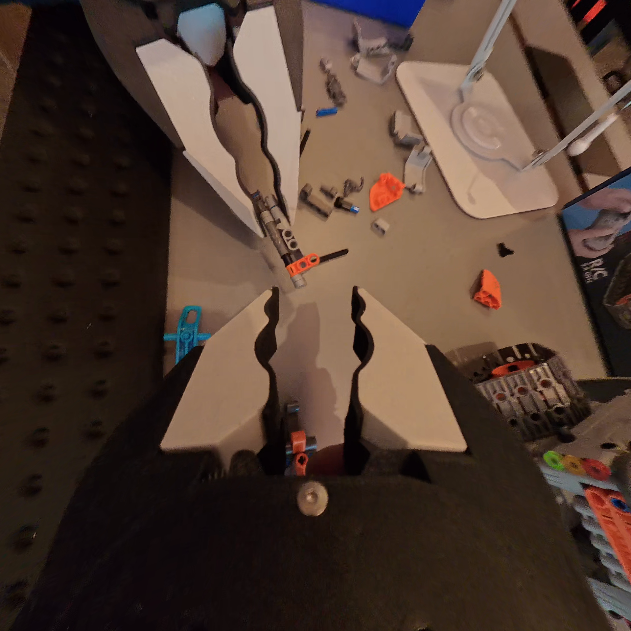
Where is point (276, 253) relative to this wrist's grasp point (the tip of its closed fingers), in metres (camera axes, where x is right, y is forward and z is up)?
(-0.033, 0.069, 0.037)

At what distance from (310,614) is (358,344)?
0.080 m

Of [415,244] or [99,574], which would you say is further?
[415,244]

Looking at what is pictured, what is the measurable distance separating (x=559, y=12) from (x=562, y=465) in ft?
2.722

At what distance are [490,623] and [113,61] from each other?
0.695 ft

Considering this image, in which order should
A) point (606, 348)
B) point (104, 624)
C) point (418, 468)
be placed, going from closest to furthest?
point (104, 624) < point (418, 468) < point (606, 348)

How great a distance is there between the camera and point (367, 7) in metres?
0.333

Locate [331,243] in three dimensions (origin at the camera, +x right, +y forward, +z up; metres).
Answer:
(0.015, 0.237, 0.064)

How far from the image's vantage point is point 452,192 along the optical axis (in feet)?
0.949

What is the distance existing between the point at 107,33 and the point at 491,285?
30.9cm

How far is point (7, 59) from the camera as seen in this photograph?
518 millimetres

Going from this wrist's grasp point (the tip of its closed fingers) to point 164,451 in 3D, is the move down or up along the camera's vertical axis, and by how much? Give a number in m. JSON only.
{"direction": "down", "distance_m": 0.046}

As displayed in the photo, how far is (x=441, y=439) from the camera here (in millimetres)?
64

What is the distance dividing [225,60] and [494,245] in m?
0.290

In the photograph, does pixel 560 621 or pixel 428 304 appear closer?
pixel 560 621

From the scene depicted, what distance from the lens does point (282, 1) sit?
4.94 inches

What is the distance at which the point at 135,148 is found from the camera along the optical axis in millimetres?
193

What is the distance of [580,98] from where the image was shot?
43.1 centimetres

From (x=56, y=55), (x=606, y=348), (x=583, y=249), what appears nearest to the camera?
(x=56, y=55)

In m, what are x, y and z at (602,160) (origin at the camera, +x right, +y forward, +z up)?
(0.426, 0.394, 0.231)

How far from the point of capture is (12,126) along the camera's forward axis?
0.575 feet

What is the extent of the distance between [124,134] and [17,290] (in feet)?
0.422

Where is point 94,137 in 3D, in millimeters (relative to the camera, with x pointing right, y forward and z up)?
(-156, 187, 126)

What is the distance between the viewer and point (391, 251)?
0.252m

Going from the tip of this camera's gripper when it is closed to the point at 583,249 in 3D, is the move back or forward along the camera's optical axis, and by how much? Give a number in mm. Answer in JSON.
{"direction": "forward", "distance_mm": 148}

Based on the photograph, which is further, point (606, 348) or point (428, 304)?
point (606, 348)

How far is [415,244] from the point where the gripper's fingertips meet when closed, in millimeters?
157
